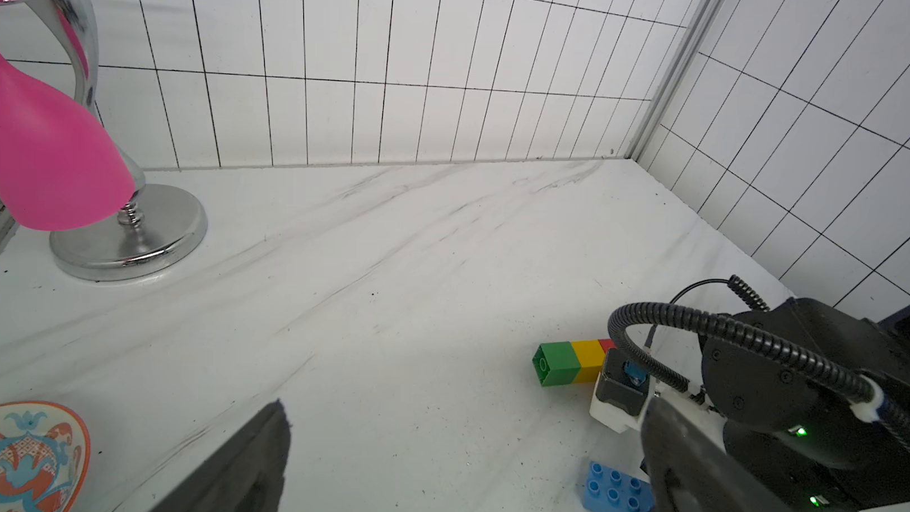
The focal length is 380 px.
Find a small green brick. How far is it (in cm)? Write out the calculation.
Position in the image: (556, 362)
Edge pixels: (533, 366), (578, 361)
Size in the image = sqrt((578 - 533)^2 + (366 - 361)^2) = 45 px
Actual size ≈ 4.9 cm
Distance = focal length * actual size / size in the image = 380 * 4.9 / 45 = 41.4 cm
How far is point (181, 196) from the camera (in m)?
0.489
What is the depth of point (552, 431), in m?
0.384
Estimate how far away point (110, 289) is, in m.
0.395
